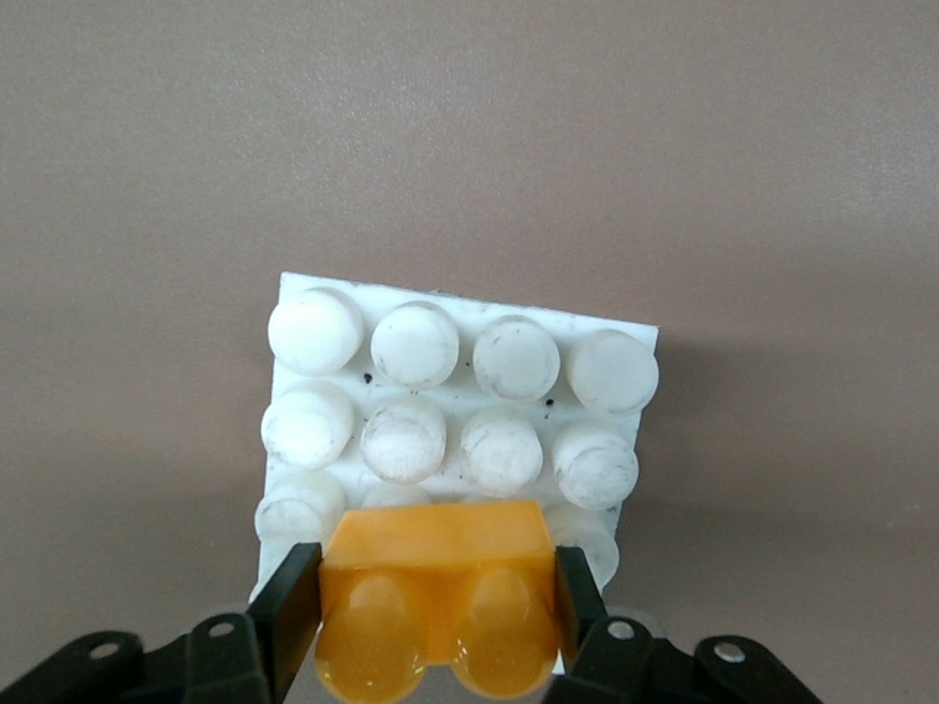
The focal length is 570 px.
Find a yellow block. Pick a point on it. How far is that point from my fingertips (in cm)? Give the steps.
Where the fingertips would meet: pixel (438, 573), depth: about 16.4 cm
Yellow block: pixel (437, 593), depth: about 14.1 cm
Forward = object depth - fingertip depth = 14.1 - 16.4 = -2.3 cm
Right of the fingertips: about 0.1 cm
Down from the fingertips: about -0.4 cm
Total distance = sqrt(forward^2 + right^2 + down^2) = sqrt((-2.3)^2 + 0.1^2 + (-0.4)^2) = 2.3 cm
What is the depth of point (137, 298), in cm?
19.6
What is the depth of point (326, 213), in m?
0.192
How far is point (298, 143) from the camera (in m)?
0.187
